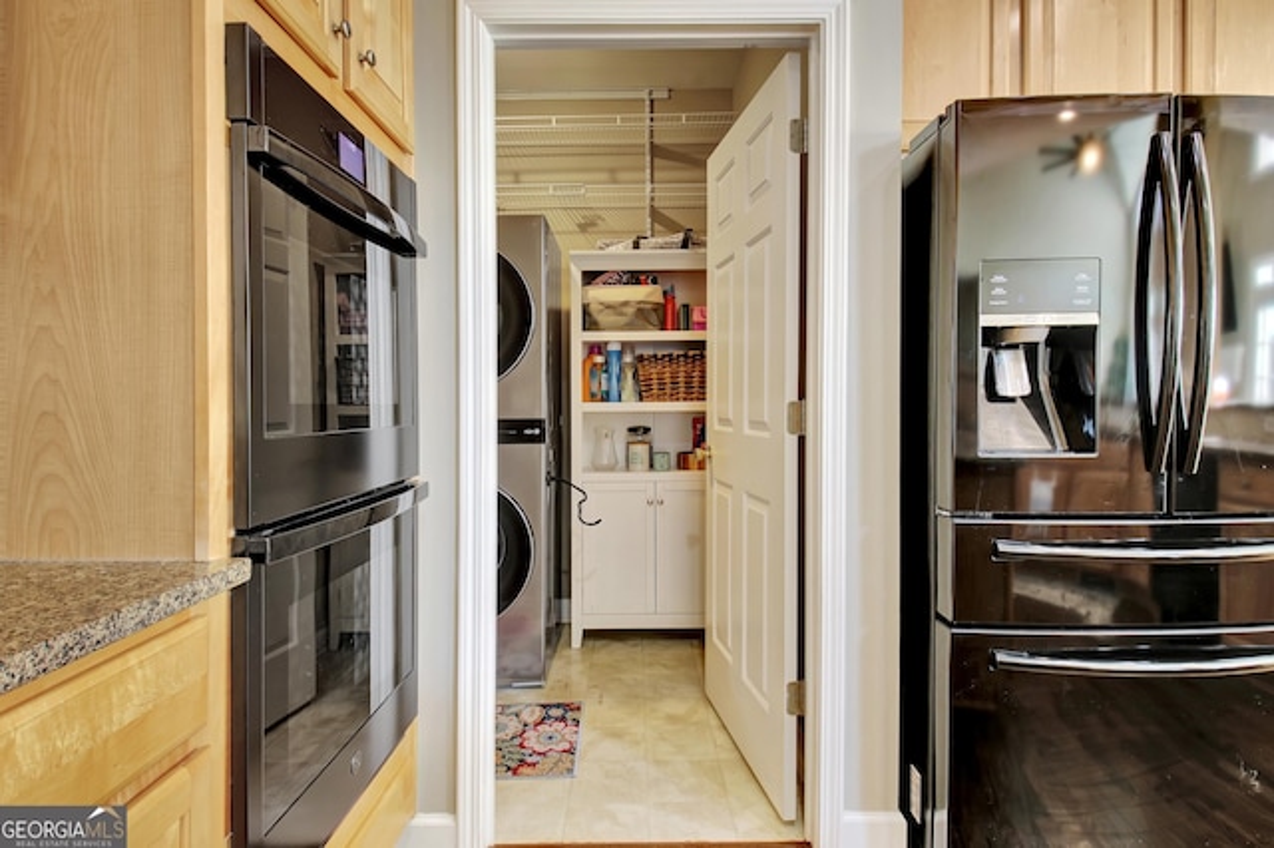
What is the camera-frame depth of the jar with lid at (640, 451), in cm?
337.7
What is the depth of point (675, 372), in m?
3.268
